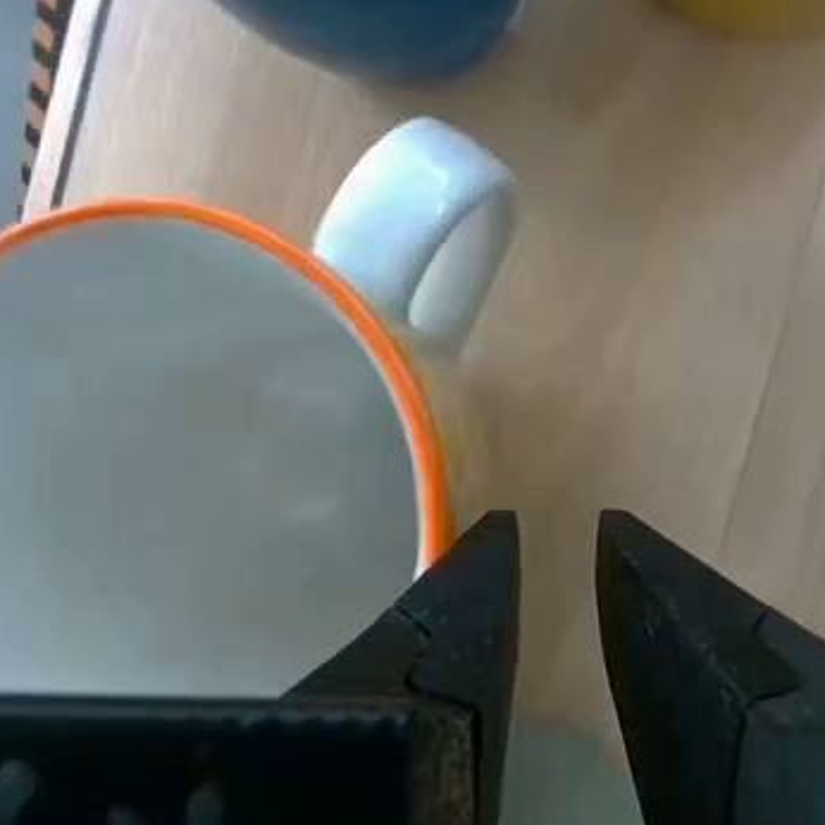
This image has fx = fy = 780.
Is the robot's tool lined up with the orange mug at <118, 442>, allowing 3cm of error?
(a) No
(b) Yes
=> (a) No
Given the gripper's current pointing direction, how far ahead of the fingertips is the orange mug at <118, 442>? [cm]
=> 1.2cm
